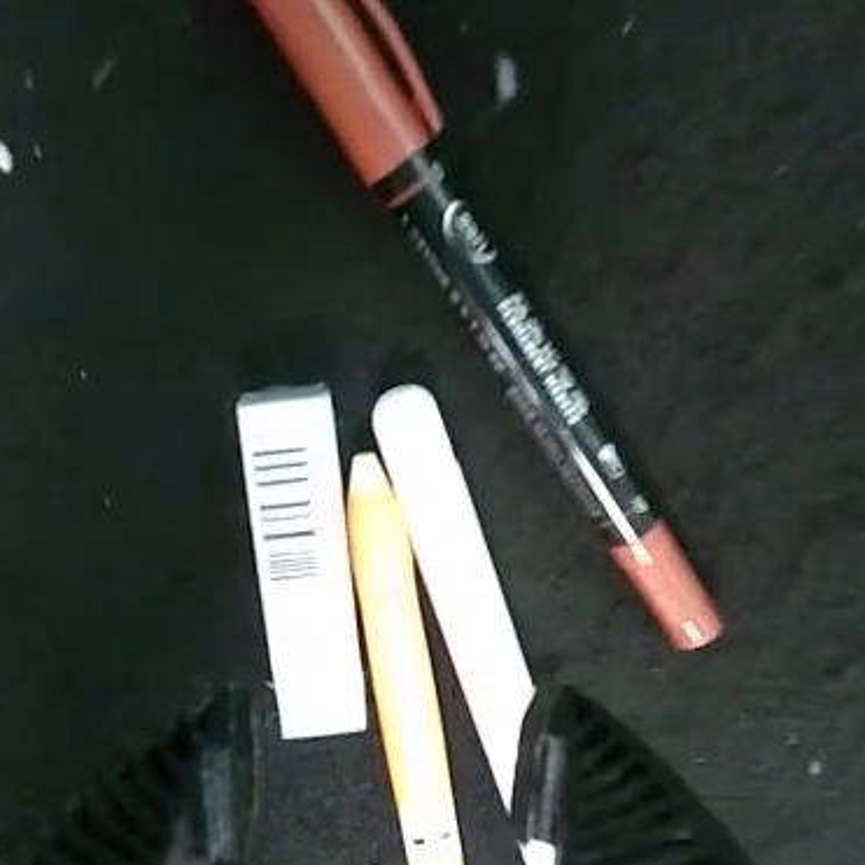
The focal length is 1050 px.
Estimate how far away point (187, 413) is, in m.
0.190
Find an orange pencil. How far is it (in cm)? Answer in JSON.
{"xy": [406, 747], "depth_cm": 20.2}
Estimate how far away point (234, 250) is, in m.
0.183
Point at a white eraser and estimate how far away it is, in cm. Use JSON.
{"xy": [297, 560], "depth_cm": 18.9}
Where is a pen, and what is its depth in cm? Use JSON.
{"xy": [495, 304], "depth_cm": 17.9}
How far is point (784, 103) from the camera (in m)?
0.183
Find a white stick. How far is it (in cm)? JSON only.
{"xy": [460, 584], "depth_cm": 19.4}
